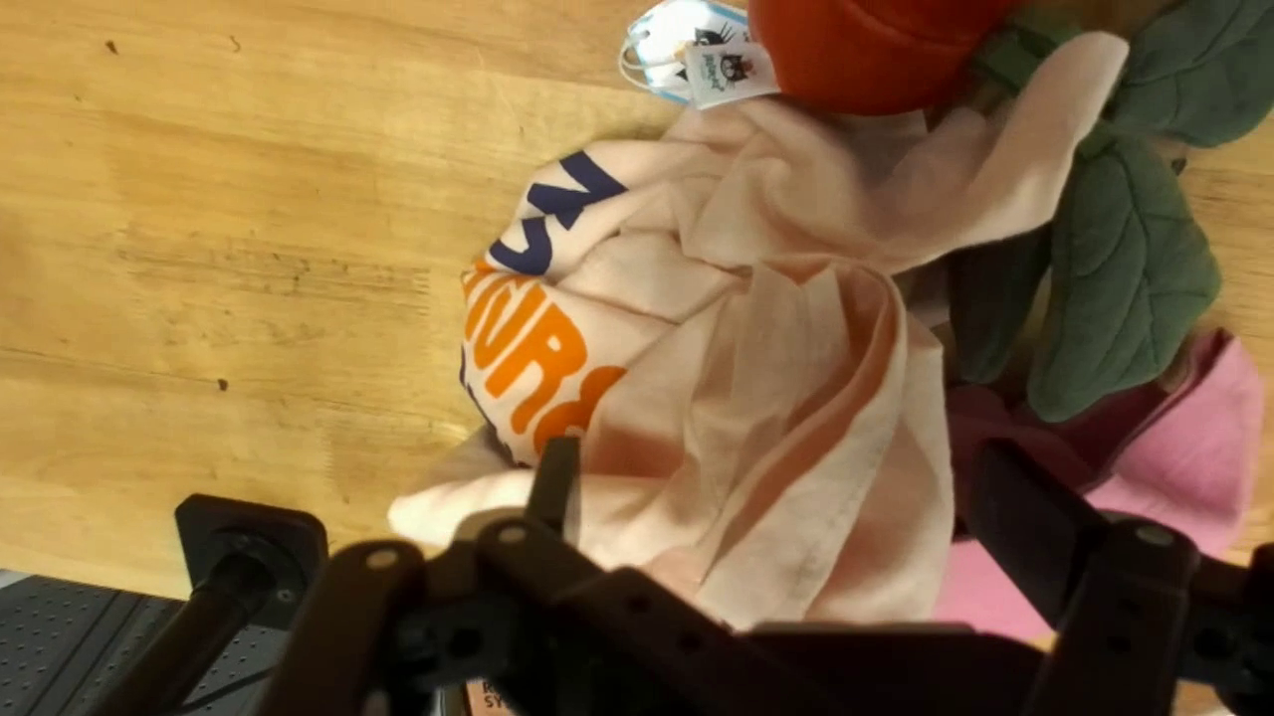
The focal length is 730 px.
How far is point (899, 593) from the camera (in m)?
0.167
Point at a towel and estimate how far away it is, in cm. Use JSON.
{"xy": [692, 329], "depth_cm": 21.8}
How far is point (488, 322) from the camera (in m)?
0.252
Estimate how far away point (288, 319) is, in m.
0.322
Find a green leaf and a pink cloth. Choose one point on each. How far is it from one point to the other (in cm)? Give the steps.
Green leaf: pixel (1135, 265), depth: about 18.7 cm
Pink cloth: pixel (1157, 453), depth: about 23.7 cm
Offset in the image plane: about 6.8 cm
Depth offset = 23.7 - 18.7 = 5.0 cm
Distance = sqrt(offset in the image plane^2 + depth offset^2) = sqrt(6.8^2 + 5.0^2) = 8.4 cm
